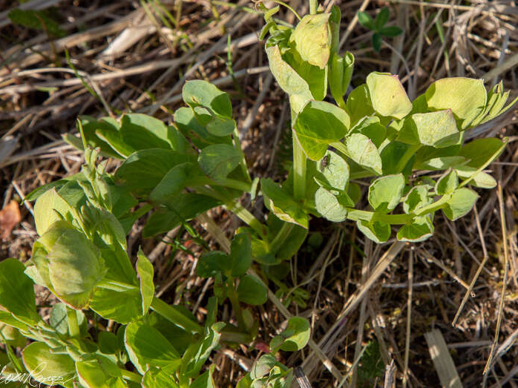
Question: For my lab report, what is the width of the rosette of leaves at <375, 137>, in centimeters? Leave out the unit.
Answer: 13.3

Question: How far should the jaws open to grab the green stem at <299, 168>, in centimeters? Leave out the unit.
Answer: 0.7

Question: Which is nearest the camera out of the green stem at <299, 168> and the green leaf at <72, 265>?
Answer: green leaf

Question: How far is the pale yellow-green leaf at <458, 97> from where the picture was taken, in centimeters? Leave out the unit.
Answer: 32.7

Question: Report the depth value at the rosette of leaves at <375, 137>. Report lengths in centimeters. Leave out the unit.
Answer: 33.9

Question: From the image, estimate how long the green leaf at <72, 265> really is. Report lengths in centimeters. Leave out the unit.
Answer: 3.7

